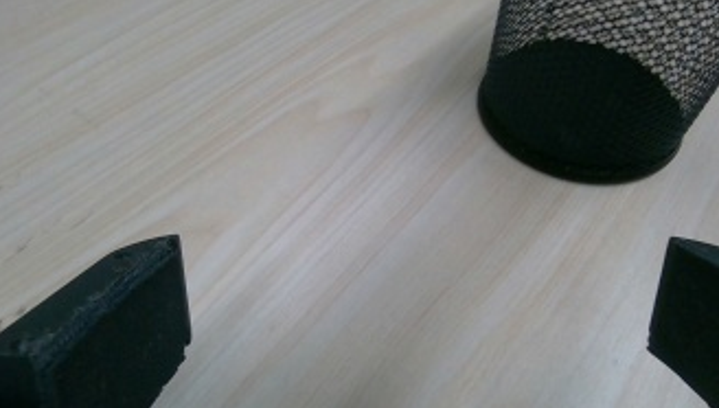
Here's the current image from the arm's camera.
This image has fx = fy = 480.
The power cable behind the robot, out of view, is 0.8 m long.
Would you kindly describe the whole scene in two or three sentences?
A black mesh container stands on a pale, wood-grained surface, partly cut off by the top edge of the photo. Two dark gripper fingers reach in from the lower left and lower right corners. The surface between them is empty.
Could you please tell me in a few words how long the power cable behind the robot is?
0.8 m long
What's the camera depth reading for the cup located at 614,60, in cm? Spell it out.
fifteen centimetres
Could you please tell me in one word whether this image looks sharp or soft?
Soft
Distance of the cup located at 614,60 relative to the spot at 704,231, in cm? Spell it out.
seven centimetres
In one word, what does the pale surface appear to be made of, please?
Wood
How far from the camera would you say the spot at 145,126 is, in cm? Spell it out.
twenty centimetres
